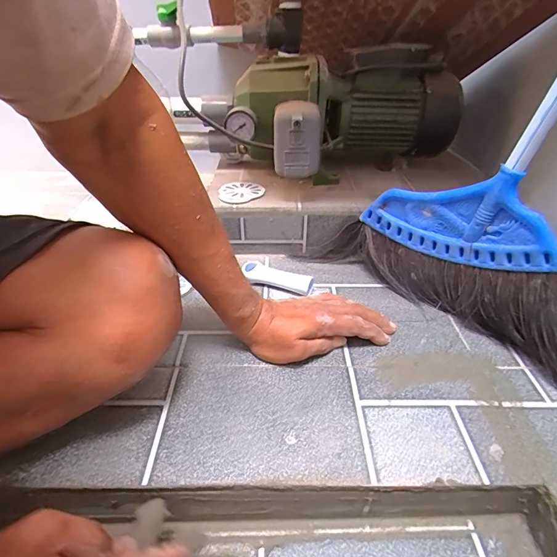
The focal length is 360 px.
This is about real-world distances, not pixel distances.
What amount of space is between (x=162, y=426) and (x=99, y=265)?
0.172 metres

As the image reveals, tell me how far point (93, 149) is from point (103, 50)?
2.84 inches

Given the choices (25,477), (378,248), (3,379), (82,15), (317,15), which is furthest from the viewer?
(317,15)

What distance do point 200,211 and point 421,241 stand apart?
0.309 m

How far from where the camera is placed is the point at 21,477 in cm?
31.4

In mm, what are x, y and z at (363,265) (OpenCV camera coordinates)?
(136, -20, 573)

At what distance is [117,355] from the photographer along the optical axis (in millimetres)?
292

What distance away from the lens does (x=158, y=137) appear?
0.932 feet

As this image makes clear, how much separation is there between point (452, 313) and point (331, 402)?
0.222 m

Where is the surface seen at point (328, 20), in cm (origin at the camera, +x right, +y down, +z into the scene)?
(8.5, -44.2, 61.3)

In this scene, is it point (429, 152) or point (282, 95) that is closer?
point (282, 95)

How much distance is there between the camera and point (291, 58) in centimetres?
57.3

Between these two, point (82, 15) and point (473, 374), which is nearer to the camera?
point (82, 15)

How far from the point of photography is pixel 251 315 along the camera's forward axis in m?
0.400

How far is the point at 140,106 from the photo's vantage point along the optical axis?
27.5cm

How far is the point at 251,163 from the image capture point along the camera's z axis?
699 mm

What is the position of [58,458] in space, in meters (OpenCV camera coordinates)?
(-0.201, 0.165, 0.328)

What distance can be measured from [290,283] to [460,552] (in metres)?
0.343

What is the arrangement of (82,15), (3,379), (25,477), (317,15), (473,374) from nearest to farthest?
1. (82,15)
2. (3,379)
3. (25,477)
4. (473,374)
5. (317,15)

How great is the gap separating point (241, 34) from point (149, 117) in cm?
37.7

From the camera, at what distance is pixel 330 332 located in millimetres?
413

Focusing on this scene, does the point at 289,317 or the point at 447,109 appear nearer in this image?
the point at 289,317

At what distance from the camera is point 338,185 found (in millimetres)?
629
